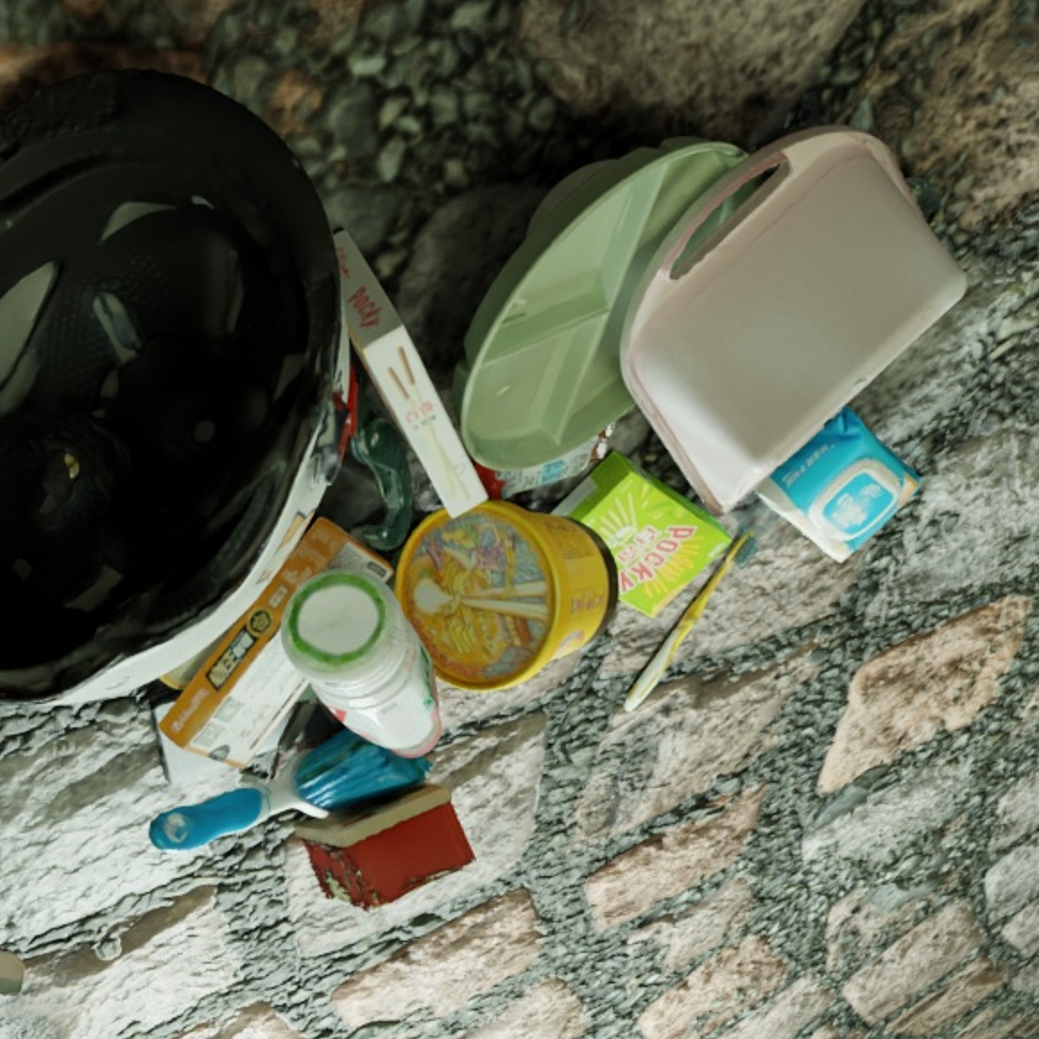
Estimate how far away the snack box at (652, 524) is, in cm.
116.4
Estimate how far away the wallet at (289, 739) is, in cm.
108.7
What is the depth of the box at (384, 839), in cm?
115.7
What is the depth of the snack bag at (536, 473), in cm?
104.9
